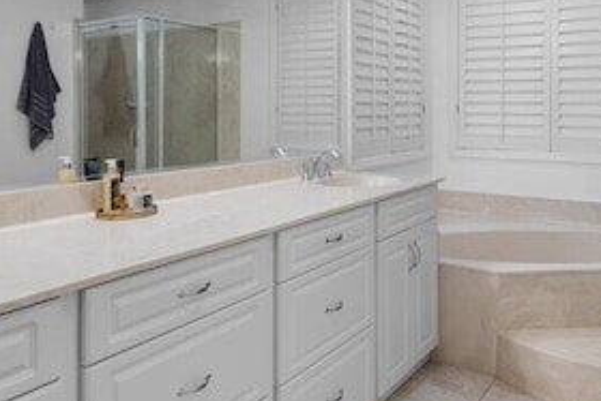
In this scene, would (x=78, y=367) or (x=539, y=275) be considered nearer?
(x=78, y=367)

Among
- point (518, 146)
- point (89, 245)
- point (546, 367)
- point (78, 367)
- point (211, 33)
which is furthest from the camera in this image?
point (518, 146)

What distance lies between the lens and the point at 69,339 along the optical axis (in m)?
1.24

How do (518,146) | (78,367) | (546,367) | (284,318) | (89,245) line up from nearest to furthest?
1. (78,367)
2. (89,245)
3. (284,318)
4. (546,367)
5. (518,146)

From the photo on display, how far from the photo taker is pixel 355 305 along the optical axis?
7.72 ft

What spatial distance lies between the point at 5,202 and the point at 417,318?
1.87 m

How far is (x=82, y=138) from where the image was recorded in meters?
1.90

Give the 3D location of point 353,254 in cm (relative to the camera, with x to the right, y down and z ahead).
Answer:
(17, 17, 231)

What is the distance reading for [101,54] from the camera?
75.5 inches

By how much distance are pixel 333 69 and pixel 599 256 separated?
187 centimetres

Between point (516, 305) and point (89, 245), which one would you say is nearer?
point (89, 245)

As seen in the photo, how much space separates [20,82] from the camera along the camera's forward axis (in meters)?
1.69

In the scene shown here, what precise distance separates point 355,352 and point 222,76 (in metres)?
1.14

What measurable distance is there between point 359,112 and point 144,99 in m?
1.51

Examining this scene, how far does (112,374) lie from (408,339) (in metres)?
1.74

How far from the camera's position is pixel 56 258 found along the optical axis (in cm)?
139

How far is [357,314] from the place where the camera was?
2.37 m

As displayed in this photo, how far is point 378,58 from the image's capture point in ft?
11.7

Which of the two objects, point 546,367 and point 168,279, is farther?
point 546,367

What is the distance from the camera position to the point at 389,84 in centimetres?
372

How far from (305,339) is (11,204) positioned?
3.19 feet

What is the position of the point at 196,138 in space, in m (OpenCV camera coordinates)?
(-0.41, -0.24, 2.40)

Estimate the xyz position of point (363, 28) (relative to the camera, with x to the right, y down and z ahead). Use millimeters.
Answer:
(330, -925, 3373)
